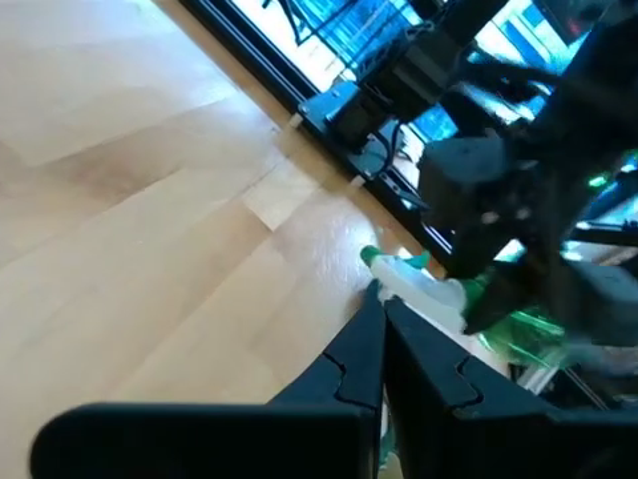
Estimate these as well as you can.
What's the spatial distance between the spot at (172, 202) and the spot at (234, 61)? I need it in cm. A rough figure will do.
approx. 26 centimeters
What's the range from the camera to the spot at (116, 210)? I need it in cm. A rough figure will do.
approx. 31 centimeters
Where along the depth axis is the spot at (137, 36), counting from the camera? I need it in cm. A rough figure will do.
approx. 44 centimeters
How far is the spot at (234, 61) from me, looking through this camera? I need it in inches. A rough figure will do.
approx. 21 inches
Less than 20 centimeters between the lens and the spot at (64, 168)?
no
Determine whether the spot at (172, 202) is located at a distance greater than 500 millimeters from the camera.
no
